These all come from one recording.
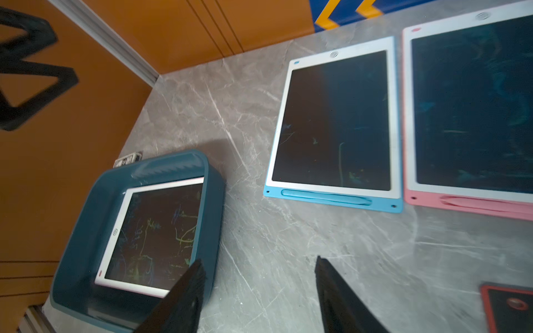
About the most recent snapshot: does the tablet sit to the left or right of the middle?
right
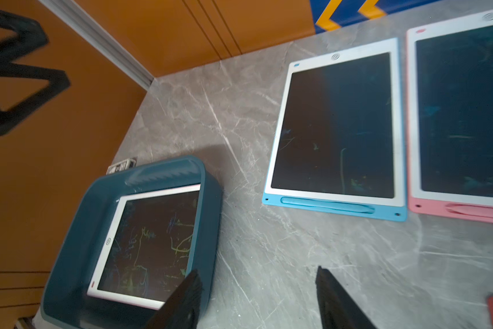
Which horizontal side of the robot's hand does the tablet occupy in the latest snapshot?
right
